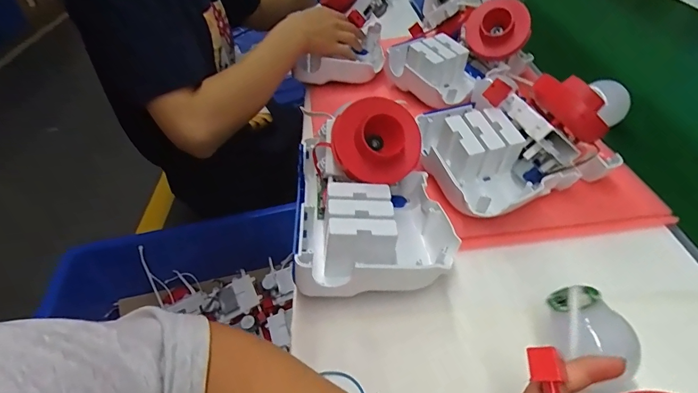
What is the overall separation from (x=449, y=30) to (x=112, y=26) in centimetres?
52.2

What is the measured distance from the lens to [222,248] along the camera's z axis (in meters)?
0.73

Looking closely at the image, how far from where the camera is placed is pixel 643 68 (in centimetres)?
159.2

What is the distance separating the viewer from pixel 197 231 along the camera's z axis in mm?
696

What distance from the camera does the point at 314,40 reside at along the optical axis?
58.3cm

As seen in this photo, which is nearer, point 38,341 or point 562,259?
point 38,341

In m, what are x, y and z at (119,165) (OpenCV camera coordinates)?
(-0.869, -0.118, 1.505)

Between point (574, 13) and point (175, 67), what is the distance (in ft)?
5.03

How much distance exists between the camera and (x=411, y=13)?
1.06 m

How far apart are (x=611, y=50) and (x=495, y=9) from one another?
136.3cm

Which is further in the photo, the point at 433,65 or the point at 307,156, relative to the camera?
the point at 433,65

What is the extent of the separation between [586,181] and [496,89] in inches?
5.49

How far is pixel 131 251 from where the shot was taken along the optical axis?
0.69 meters

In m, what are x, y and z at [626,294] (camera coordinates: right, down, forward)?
(0.253, 0.089, 0.362)

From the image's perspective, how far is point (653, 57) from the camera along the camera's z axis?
1.55 metres

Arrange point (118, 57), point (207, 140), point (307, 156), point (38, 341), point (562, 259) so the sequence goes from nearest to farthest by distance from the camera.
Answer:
point (38, 341) < point (562, 259) < point (307, 156) < point (207, 140) < point (118, 57)

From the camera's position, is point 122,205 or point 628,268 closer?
point 628,268

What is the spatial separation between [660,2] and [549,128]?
1510 millimetres

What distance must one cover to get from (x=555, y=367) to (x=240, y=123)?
0.43 m

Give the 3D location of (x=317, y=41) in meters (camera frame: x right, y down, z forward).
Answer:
(-0.046, -0.229, 0.589)

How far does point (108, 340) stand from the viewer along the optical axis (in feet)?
0.81

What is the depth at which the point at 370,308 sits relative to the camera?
1.188ft

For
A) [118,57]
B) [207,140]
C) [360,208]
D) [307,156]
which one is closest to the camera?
[360,208]
